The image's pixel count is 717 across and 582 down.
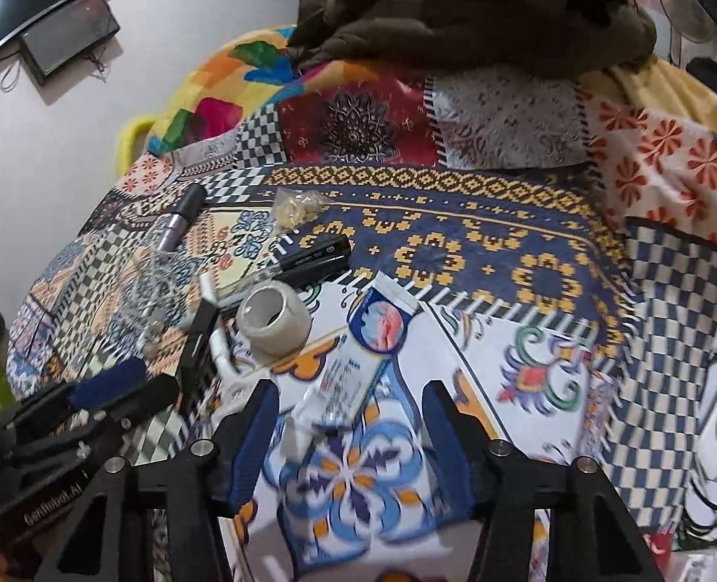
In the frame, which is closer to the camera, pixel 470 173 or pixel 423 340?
pixel 423 340

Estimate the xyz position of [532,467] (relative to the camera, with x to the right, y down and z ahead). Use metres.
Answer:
(0.047, 0.046, 0.063)

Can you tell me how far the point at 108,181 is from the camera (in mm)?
902

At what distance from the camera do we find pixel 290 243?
0.223 m

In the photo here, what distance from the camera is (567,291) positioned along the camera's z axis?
5.76 inches

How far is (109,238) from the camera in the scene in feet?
1.139

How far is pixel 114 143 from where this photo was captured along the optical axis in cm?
87.4

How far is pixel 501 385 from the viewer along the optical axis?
0.131 meters

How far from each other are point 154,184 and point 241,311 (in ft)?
1.981

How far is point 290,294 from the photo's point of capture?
0.539ft

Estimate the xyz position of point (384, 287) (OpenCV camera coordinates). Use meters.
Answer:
(0.015, -0.002, 0.180)

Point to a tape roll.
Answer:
(273, 317)

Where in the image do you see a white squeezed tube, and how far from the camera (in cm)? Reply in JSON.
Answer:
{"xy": [356, 361], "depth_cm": 15.8}

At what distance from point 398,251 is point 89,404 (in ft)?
0.710

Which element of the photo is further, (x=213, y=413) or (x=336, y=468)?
(x=213, y=413)

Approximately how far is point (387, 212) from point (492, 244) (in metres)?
0.077

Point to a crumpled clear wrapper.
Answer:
[298, 206]

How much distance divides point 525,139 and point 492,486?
28.7 cm

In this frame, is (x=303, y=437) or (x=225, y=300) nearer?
(x=303, y=437)

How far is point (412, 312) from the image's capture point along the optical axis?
0.544 ft
